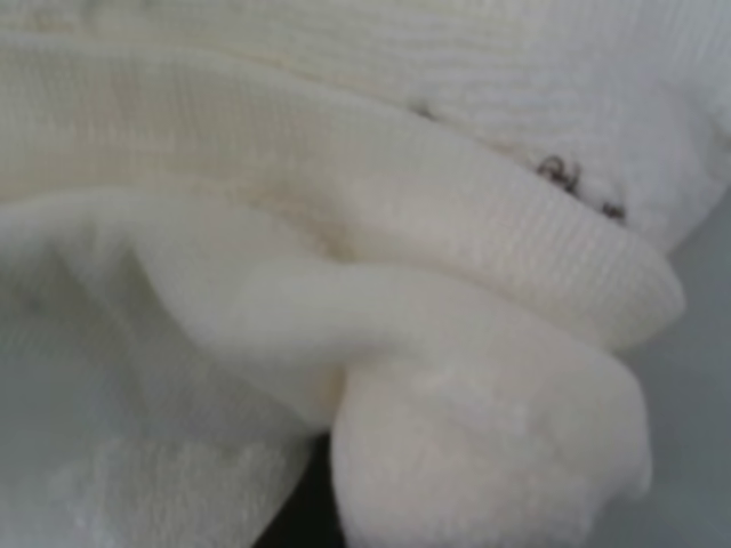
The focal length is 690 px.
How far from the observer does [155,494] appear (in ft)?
0.329

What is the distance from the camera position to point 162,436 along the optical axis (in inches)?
4.12

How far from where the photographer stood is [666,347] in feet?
0.324

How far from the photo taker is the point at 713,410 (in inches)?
4.06

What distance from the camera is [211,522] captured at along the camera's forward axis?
106mm

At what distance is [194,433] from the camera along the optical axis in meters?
0.104

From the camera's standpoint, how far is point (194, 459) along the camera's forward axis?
10.5cm

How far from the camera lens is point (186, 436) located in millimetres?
104

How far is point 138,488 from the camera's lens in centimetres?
10.0
